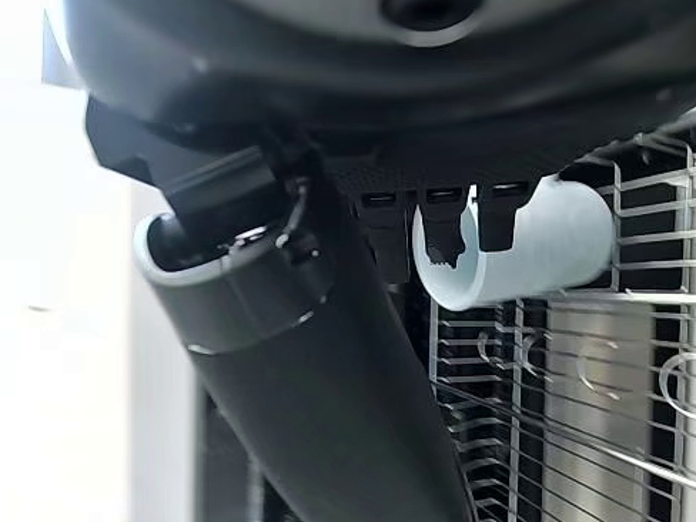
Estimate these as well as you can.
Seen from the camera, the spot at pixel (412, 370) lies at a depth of 0.070 m.
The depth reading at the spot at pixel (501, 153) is 0.069 m.
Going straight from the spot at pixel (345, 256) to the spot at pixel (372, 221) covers 0.085 m.
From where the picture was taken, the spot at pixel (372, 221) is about 0.144 m away.
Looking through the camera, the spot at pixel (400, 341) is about 0.068 m away.
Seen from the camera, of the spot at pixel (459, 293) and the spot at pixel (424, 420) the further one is the spot at pixel (459, 293).
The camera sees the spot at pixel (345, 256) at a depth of 0.061 m.
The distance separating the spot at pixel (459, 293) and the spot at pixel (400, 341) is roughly 0.187 m.
